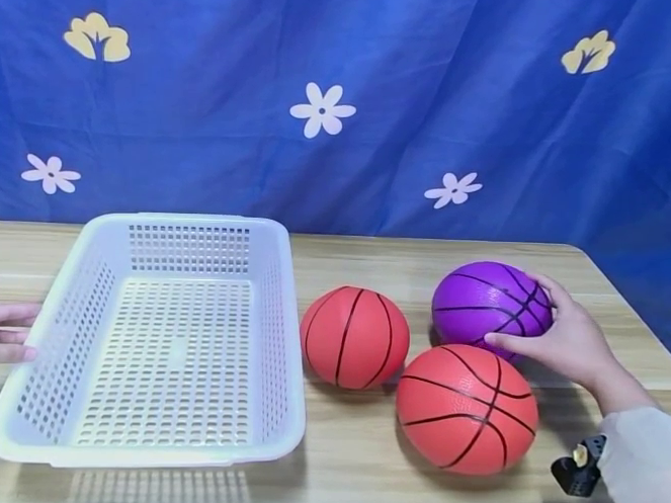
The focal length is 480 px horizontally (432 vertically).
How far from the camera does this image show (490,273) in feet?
1.959

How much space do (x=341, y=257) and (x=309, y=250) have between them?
2.11 inches

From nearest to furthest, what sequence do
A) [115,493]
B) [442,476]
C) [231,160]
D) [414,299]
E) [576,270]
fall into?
[115,493], [442,476], [231,160], [414,299], [576,270]

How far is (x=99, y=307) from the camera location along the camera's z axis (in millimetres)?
565

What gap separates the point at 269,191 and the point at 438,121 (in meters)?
0.263

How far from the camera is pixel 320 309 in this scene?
0.541 m

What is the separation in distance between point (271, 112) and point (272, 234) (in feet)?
0.600

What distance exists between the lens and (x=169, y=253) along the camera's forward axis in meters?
0.642

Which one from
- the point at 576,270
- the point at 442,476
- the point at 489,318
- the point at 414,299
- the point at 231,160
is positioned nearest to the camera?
the point at 442,476

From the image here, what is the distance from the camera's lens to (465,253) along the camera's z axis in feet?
2.794

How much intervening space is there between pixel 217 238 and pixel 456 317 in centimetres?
32.6

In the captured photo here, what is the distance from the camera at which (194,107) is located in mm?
586

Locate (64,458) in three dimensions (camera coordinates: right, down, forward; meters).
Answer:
(-0.215, 0.183, 0.372)

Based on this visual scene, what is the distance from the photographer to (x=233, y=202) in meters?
0.716

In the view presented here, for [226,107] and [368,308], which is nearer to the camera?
[368,308]

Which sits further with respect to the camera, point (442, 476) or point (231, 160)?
point (231, 160)

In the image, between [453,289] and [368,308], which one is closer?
[368,308]

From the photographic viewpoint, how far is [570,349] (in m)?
0.515

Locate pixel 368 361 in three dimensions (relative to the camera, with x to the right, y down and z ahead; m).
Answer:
(0.032, 0.125, 0.515)

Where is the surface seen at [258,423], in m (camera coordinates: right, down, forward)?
(-0.083, 0.202, 0.520)

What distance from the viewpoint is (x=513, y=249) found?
0.884m

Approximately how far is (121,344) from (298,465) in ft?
0.828

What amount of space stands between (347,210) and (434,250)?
0.175 meters
